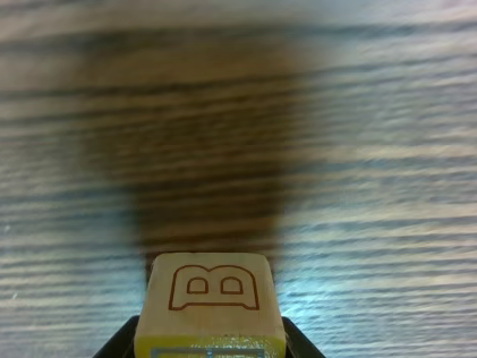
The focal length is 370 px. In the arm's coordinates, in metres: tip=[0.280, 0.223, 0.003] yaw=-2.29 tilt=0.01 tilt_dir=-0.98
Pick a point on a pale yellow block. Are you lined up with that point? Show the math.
Pale yellow block: pixel (210, 330)
Where the gripper would land: (207, 337)
Offset right in the image ≈ 0.000 m
Offset up in the image ≈ 0.016 m
Image right, in the arm's axes = (cos(yaw), sin(yaw)) = (cos(-2.29), sin(-2.29)) = (-0.659, -0.752)
Image up, in the arm's axes = (-sin(yaw), cos(yaw)) = (0.752, -0.659)
Move = offset right · image right + offset up · image up = 0.000 · (-0.659, -0.752) + 0.016 · (0.752, -0.659) = (0.012, -0.011) m
Target = tip + move = (0.280, 0.223) + (0.012, -0.011) = (0.292, 0.212) m
Length of the move = √(0.012² + (-0.011)²) = 0.016 m
Lined up (within 0.02 m)? 0.016 < 0.02, so yes
